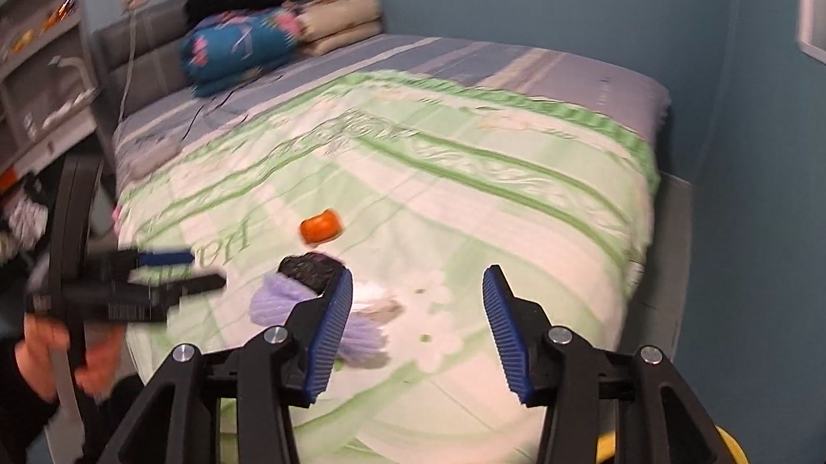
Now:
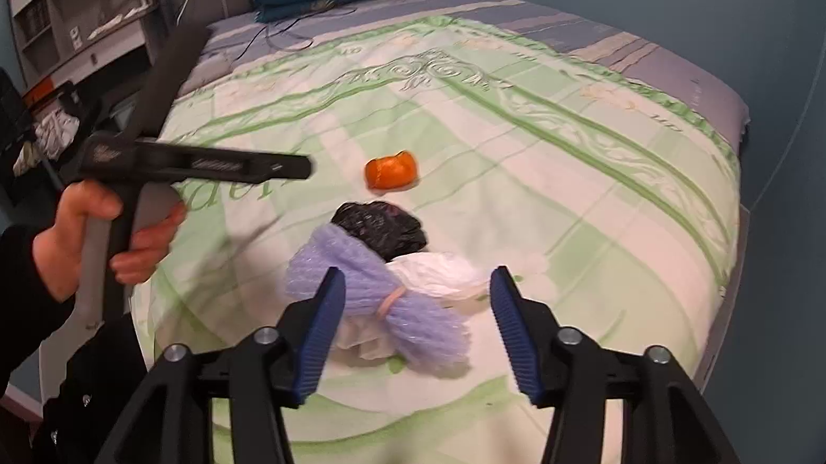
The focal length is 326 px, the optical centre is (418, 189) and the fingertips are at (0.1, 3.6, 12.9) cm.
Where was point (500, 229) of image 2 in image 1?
[406, 256]
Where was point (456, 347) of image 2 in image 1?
[375, 344]
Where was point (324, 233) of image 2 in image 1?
[270, 279]
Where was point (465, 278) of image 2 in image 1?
[375, 296]
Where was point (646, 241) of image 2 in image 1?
[530, 243]
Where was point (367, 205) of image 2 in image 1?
[301, 256]
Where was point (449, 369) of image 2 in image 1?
[373, 360]
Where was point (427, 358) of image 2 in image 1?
[354, 354]
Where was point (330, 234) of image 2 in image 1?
[274, 279]
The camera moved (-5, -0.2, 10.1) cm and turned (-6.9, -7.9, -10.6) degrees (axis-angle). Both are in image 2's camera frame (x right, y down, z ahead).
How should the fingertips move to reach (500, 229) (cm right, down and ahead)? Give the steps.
Same point in image 1: (406, 256)
Lens distortion: small
With the camera's turn undone = (406, 256) rotated by (6.9, 7.9, 10.6) degrees = (442, 217)
Shift in x = 442 - 500 = -58 px
Pixels from centre = 442 - 418 = 24 px
Depth = (focal length × move right - pixels from centre × move ahead) / shift = (326 × (-5) - 24 × 10.1) / (-58) = (-1630 - 242.4) / (-58) = -1872.4 / (-58) = 32.3 cm
Right of the camera ≈ 8.3 cm
Down from the camera ≈ 4.1 cm
Offset = (right, down, depth) - fingertips = (8.3, 4.1, 32.3) - (0.1, 3.6, 12.9) = (8.2, 0.5, 19.4) cm
Between the fingers? no
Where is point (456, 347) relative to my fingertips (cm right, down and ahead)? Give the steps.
Same point in image 1: (375, 344)
Lens distortion: too large to triangulate
Depth ≈ 19.3 cm
Right of the camera ≈ 2.5 cm
Down from the camera ≈ 10.3 cm
Offset = (right, down, depth) - fingertips = (2.5, 10.3, 19.3) - (0.1, 3.6, 12.9) = (2.4, 6.7, 6.4) cm
Between the fingers? no
